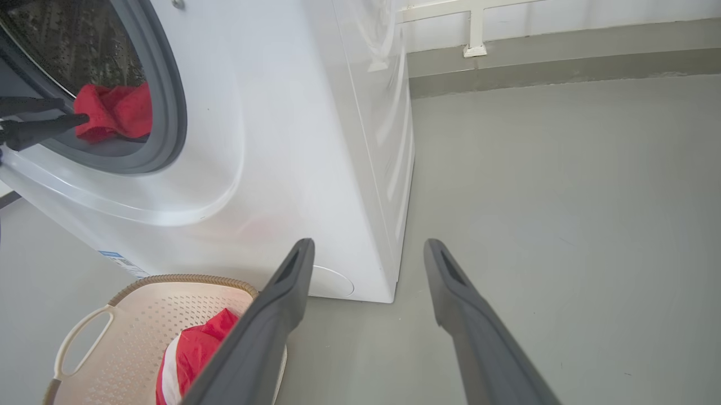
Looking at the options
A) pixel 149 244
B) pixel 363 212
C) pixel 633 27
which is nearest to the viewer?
pixel 363 212

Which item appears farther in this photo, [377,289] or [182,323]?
[182,323]

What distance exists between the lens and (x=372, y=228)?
0.30m

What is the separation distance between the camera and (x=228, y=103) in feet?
0.74

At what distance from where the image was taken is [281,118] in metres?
0.21

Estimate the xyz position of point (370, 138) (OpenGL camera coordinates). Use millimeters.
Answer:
(11, 68, -285)

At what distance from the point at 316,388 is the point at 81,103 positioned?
0.49 metres

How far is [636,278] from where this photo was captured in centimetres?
37.8

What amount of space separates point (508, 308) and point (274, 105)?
404mm

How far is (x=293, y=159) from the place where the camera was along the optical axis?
0.24 meters

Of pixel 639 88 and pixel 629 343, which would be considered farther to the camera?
pixel 639 88

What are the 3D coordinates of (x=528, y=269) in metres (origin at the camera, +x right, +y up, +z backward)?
(0.264, -0.103, -0.427)

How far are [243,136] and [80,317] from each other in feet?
2.25

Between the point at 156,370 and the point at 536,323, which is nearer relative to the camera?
the point at 536,323

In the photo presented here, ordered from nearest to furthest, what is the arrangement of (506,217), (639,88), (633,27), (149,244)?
1. (149,244)
2. (506,217)
3. (639,88)
4. (633,27)

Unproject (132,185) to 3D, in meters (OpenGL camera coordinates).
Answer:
(-0.299, 0.025, -0.354)

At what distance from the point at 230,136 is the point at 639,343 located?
1.739 ft

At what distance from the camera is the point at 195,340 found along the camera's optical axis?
393 millimetres

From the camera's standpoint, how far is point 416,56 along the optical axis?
0.94 metres

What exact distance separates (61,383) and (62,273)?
554mm

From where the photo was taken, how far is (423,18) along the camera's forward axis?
837 millimetres

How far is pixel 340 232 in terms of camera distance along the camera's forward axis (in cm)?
30.5

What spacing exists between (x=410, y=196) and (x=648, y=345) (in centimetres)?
41.7
